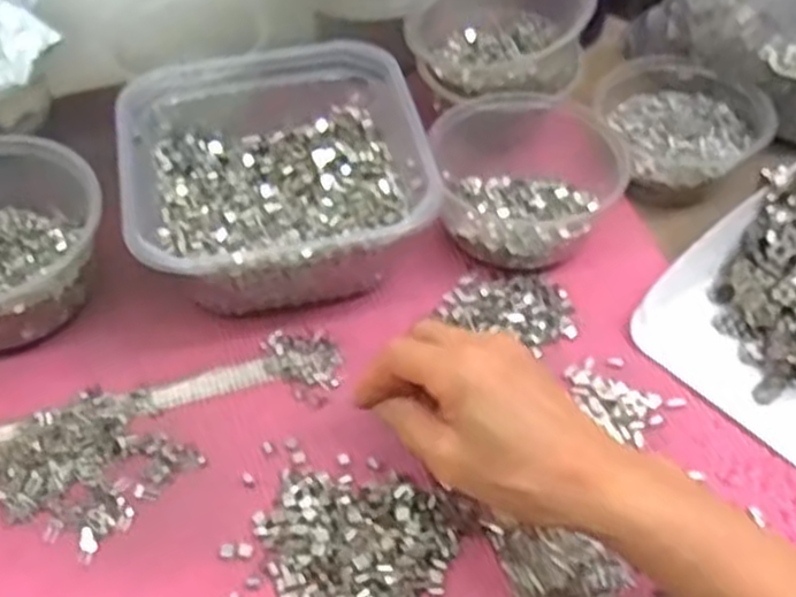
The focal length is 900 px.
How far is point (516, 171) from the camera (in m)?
0.535
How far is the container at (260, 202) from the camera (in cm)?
54.6
